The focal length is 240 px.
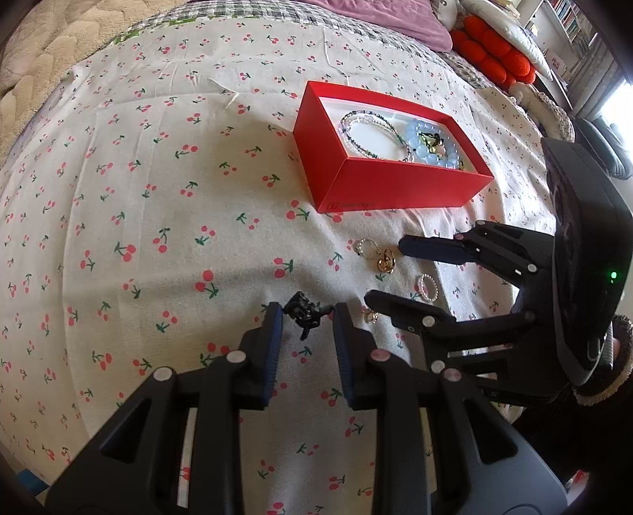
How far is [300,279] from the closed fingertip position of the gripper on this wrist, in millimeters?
25

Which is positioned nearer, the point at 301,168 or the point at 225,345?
the point at 225,345

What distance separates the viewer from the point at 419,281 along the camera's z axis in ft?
0.576

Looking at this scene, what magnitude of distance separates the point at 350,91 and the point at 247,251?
15.6 centimetres

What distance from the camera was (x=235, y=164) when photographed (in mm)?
167

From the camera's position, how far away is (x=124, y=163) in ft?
0.491

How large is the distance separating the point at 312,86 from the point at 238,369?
7.34 inches

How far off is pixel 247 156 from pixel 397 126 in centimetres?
13.6

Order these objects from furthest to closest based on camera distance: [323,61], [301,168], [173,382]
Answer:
[323,61]
[301,168]
[173,382]

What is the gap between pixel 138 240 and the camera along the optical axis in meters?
0.133

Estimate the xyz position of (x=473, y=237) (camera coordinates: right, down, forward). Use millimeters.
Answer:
(119, -8, 144)

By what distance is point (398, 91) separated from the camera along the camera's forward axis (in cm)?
28.1

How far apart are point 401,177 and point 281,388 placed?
0.505 feet

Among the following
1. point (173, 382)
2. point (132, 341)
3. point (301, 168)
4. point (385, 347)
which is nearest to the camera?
point (173, 382)

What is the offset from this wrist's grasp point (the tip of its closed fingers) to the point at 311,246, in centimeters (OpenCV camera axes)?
(0.4, -3.7, 2.8)

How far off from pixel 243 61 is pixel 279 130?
0.121m

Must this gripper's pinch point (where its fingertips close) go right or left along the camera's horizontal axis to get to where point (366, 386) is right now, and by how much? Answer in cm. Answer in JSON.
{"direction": "right", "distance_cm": 2.0}

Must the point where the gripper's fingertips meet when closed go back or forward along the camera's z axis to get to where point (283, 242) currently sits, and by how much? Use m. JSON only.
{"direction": "forward", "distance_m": 0.024}

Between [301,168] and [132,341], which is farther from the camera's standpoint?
[301,168]

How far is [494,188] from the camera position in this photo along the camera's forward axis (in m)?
0.247

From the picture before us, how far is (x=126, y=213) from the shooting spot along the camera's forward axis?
0.451ft

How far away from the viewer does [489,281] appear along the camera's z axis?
0.196 metres

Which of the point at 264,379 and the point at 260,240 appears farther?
the point at 260,240

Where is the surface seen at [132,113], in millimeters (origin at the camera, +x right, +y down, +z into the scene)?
(-171, -134, 166)

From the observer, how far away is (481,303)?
18.5cm

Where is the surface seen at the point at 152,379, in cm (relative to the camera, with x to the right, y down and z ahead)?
(-5.0, 4.3, 6.0)

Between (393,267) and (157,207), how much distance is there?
0.176 metres
